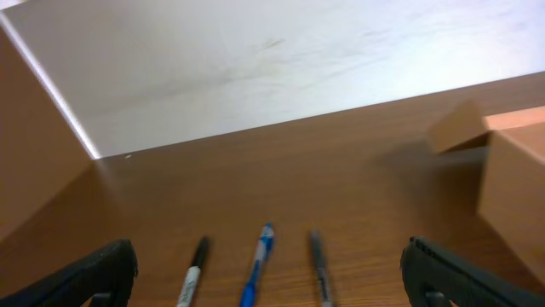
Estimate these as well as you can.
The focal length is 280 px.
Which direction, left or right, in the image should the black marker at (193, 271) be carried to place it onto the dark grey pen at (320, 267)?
Right
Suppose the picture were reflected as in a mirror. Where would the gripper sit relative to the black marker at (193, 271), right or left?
Left
